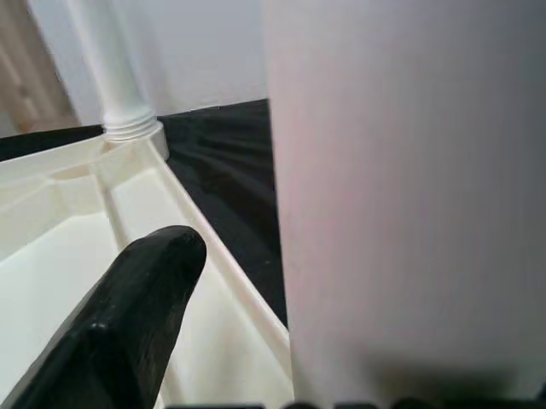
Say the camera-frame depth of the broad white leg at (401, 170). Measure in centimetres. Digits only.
4.2
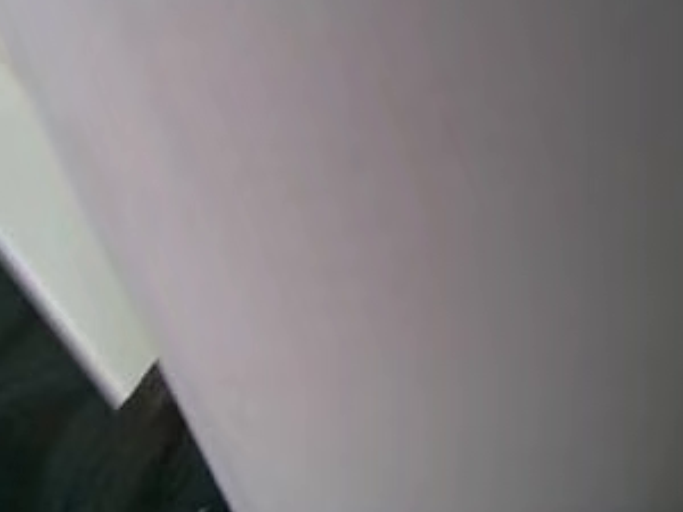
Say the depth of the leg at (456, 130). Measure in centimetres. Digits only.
4.9
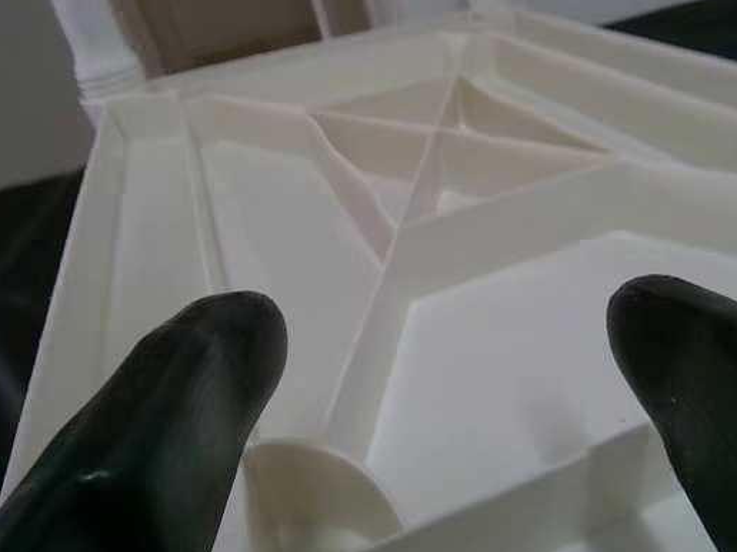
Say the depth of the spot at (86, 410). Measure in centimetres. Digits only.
6.9
